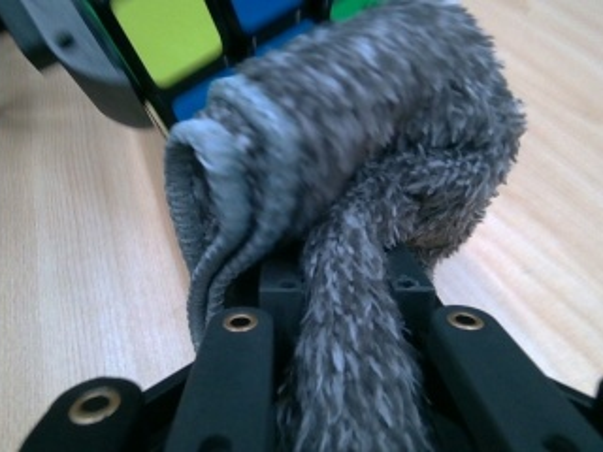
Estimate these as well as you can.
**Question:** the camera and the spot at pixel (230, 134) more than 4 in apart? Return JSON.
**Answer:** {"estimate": false}

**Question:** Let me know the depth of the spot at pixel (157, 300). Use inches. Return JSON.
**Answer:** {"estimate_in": 7.1}

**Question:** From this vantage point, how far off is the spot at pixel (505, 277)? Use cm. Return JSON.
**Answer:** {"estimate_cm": 19.3}

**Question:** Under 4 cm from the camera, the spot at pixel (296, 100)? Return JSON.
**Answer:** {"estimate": false}

